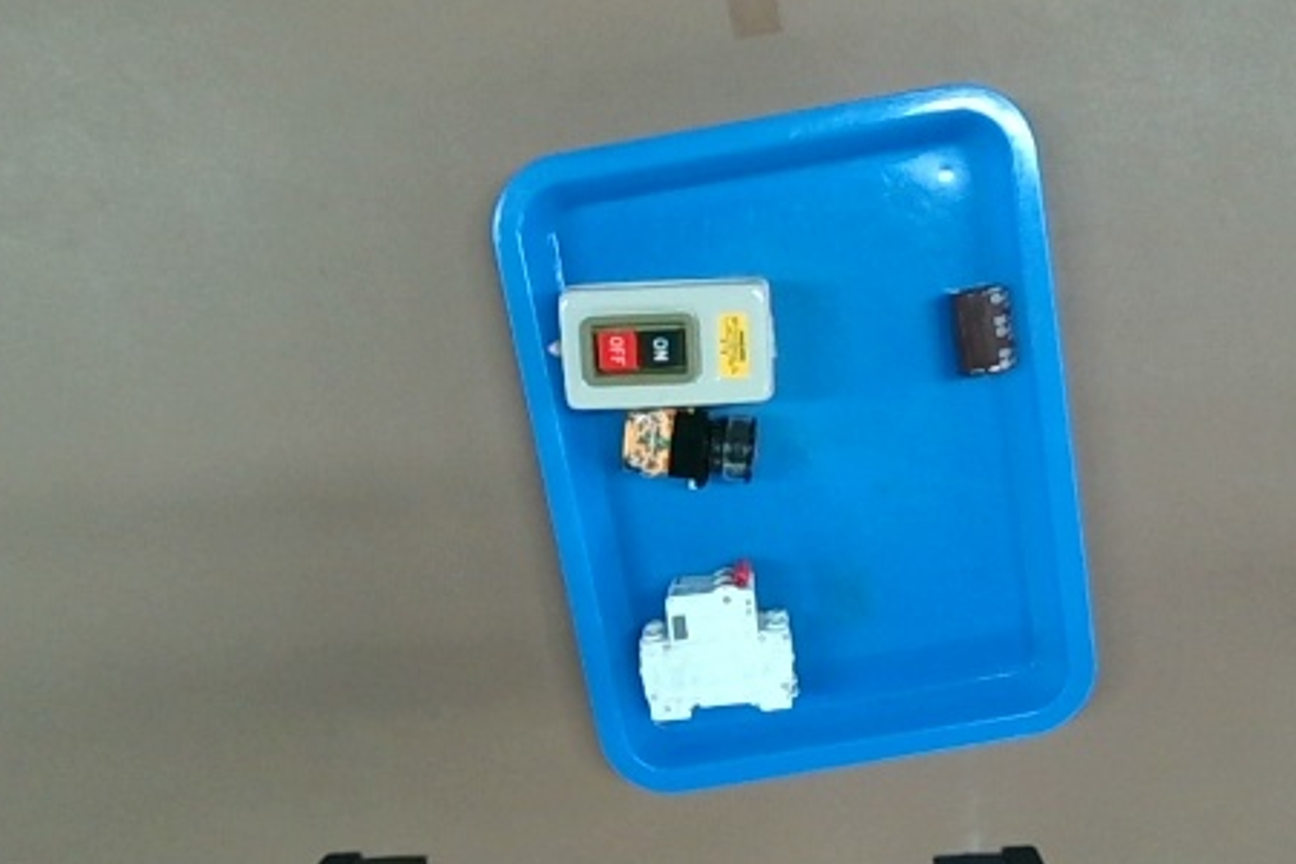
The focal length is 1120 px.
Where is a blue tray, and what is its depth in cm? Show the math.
Location: (905, 519)
Edge pixels: (753, 122), (859, 761)
Span in the image = sqrt((859 - 753)^2 + (761 - 122)^2) = 648 px
Physical span ≈ 33.1 cm
Distance from the camera = focal length * physical span / span in the image = 1120 * 33.1 / 648 = 57.2 cm
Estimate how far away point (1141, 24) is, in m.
0.546
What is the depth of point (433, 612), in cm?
60.7
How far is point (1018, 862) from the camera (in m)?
0.180
